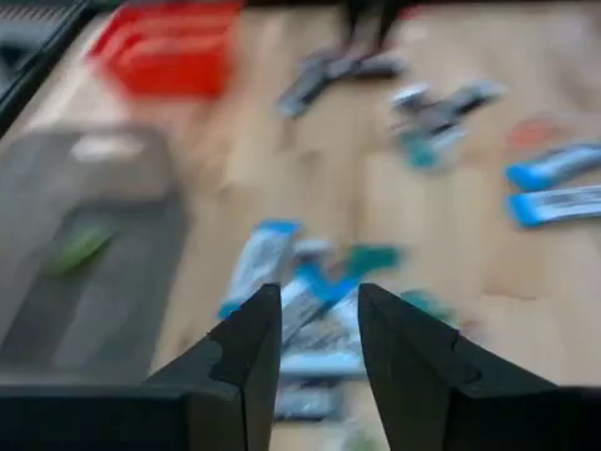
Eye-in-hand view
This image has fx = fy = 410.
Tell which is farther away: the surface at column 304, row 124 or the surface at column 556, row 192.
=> surface at column 304, row 124
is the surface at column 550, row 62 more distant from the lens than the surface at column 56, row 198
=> Yes
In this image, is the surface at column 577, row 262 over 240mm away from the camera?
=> Yes
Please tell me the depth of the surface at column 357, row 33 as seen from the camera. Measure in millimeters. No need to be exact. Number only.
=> 338
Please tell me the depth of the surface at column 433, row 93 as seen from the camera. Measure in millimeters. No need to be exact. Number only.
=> 436
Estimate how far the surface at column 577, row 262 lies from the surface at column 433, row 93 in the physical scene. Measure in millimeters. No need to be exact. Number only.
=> 220
